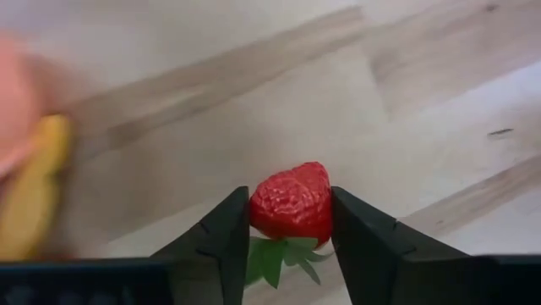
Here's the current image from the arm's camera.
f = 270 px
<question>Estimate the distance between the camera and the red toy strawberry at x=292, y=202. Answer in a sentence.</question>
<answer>It's about 0.099m away.</answer>
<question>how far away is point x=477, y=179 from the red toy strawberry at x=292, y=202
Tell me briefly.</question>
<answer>About 0.103m apart.</answer>
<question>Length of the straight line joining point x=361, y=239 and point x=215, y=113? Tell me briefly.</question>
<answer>Estimated: 0.077m.</answer>
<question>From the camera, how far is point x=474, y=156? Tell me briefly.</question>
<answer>Somewhere near 0.136m.</answer>
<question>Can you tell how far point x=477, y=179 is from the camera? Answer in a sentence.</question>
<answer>The depth is 0.136m.</answer>
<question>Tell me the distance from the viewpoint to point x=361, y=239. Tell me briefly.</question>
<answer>Depth: 0.076m.</answer>
